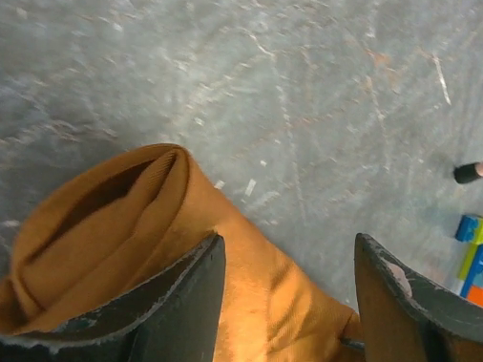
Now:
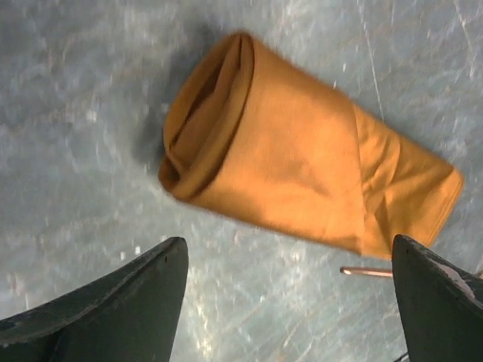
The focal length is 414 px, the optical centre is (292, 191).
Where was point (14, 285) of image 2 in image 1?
out of view
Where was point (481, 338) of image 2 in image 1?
on the gripper
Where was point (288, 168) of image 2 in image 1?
hidden
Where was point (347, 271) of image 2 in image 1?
out of view
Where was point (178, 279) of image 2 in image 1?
on the gripper
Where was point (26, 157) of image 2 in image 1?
out of view
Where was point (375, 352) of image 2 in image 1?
out of view
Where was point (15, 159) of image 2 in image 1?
out of view
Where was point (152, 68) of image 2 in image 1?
out of view
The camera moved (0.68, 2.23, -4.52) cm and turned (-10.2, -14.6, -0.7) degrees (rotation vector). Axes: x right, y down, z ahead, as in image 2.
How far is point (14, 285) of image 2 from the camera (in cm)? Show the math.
Same point in image 1: out of view, so can't triangulate
Estimated depth ~ 17.7 cm
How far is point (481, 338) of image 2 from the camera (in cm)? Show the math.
Same point in image 1: it moves with the camera, so can't triangulate
Estimated depth ~ 7.8 cm
